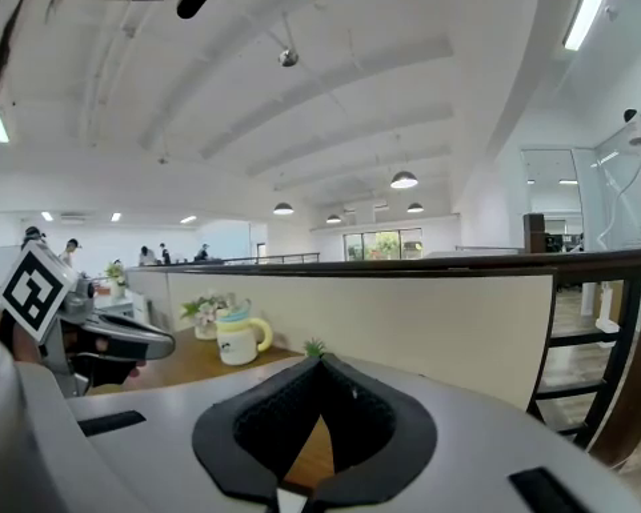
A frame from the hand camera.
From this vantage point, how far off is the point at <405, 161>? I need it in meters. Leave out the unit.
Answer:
4.209
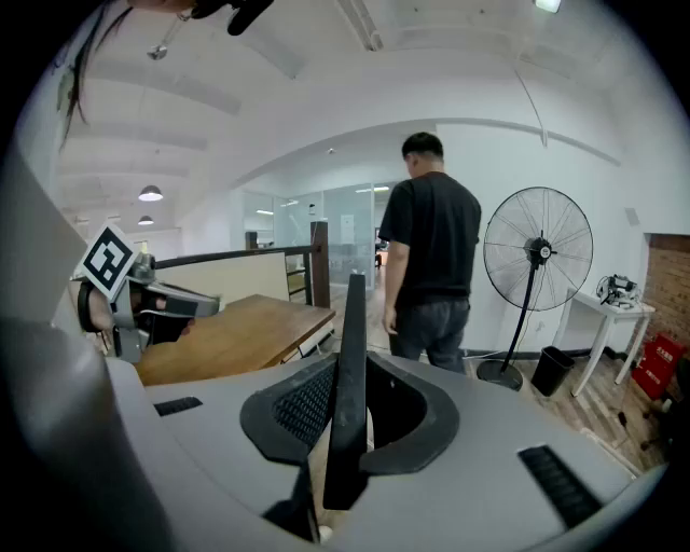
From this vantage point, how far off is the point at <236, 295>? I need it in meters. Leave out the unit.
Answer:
0.829
